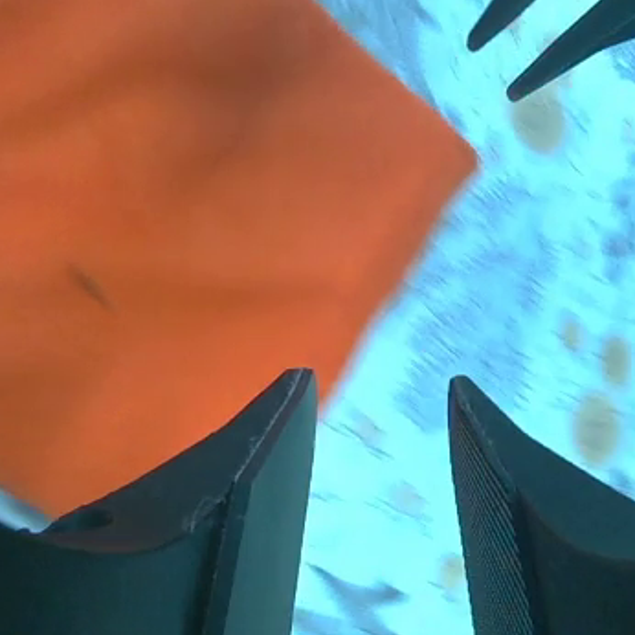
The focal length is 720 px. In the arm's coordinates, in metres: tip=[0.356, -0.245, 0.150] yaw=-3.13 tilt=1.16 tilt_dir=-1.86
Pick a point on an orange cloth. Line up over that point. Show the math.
Orange cloth: at (116, 188)
Spot straight below the gripper: (181, 405)
Gap right in the picture ≈ -0.029 m
Gap up in the picture ≈ 0.069 m
Picture right, in the arm's axes = (cos(yaw), sin(yaw)) = (cos(-3.13), sin(-3.13)) = (-1.000, -0.012)
Picture up, in the arm's axes = (-sin(yaw), cos(yaw)) = (0.012, -1.000)
Move = gap right × picture right + gap up × picture up = -0.029 × (-1.000, -0.012) + 0.069 × (0.012, -1.000) = (0.030, -0.069) m
New position = tip + move = (0.356, -0.245) + (0.030, -0.069) = (0.386, -0.314) m
Distance to move = √(0.030² + (-0.069)²) = 0.075 m
Lined up before moving (within 0.02 m)? 0.075 ≥ 0.02, so no
